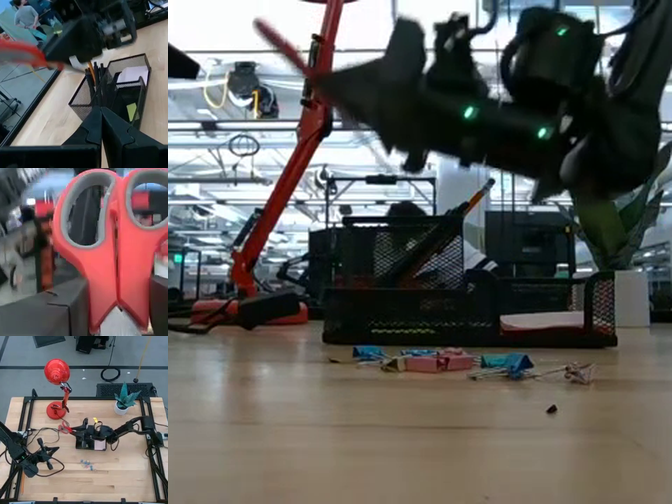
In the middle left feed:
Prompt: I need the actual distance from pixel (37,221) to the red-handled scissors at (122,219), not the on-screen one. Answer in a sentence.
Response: Measured point to point, pixel (37,221) and the red-handled scissors at (122,219) are 16.0 centimeters apart.

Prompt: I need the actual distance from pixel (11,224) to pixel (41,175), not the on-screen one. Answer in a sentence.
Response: Measured point to point, pixel (11,224) and pixel (41,175) are 17.4 centimeters apart.

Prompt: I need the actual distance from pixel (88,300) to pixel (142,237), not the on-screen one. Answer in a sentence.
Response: Measured point to point, pixel (88,300) and pixel (142,237) are 3.9 centimeters apart.

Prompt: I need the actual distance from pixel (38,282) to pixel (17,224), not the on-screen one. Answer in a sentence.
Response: Measured point to point, pixel (38,282) and pixel (17,224) are 222.4 centimeters apart.

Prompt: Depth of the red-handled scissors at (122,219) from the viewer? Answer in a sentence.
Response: The red-handled scissors at (122,219) has a depth from the camera of 11.7 centimeters.

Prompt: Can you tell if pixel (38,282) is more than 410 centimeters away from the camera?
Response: no

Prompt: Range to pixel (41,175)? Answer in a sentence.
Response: From the viewpoint of this photo, pixel (41,175) is 40.0 centimeters away.

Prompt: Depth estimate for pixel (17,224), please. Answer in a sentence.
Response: Measured from the camera, pixel (17,224) is 25.7 centimeters away.

